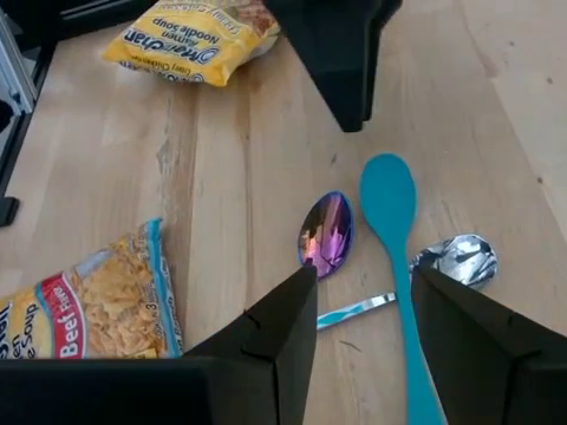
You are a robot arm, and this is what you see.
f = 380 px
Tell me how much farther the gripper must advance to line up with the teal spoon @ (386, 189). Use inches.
5.4 in.
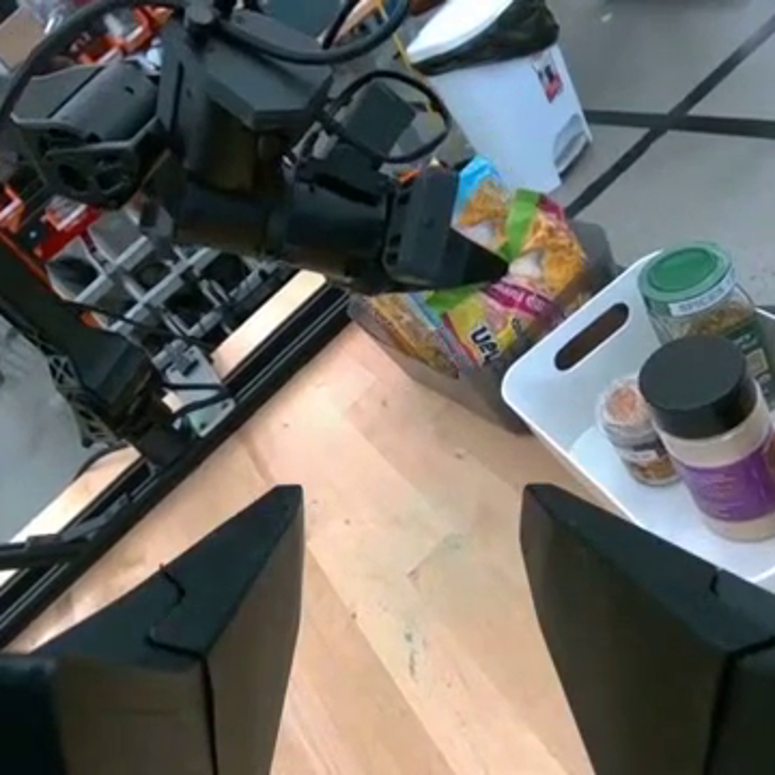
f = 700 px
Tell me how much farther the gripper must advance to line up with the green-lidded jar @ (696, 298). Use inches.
9.5 in.
